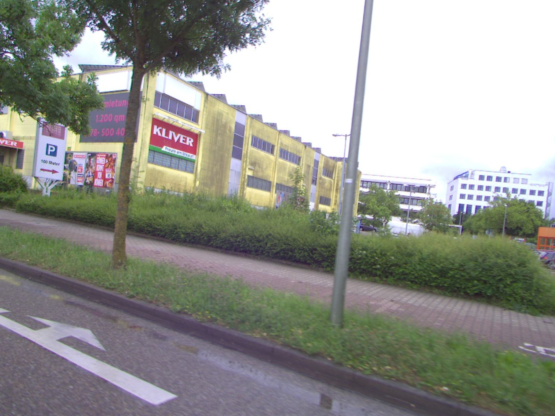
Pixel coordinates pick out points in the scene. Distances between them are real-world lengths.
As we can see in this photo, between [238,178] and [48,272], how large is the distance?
117 feet

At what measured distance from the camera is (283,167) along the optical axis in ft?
167

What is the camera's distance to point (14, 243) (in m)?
8.79

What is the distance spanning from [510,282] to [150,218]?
39.4 ft

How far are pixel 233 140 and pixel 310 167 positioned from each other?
1949 cm

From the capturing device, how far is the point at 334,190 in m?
66.5

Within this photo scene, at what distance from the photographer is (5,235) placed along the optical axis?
9.46 m

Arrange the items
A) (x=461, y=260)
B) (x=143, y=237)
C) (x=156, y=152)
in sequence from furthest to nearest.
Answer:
(x=156, y=152), (x=143, y=237), (x=461, y=260)

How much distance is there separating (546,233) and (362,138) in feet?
229

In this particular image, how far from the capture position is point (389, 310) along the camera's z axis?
7.33 metres

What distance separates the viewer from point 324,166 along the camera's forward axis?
63.0m

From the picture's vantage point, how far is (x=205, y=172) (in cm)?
3751

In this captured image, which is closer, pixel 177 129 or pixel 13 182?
pixel 13 182

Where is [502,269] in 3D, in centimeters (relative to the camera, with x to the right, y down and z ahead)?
(532, 142, 936)

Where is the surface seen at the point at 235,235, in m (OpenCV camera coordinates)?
(-1.40, 0.89, 12.90)

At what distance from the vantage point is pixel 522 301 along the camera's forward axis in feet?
29.1

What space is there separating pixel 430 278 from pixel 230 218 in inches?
287

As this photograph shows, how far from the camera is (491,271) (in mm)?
9513

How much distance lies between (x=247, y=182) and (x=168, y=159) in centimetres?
1247

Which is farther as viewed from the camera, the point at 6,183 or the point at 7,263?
the point at 6,183

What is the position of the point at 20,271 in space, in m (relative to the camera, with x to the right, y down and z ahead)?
(-5.02, 1.20, 7.36)

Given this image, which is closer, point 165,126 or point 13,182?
point 13,182

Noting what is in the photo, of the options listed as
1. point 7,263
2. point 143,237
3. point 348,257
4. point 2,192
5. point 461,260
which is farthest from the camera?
point 2,192
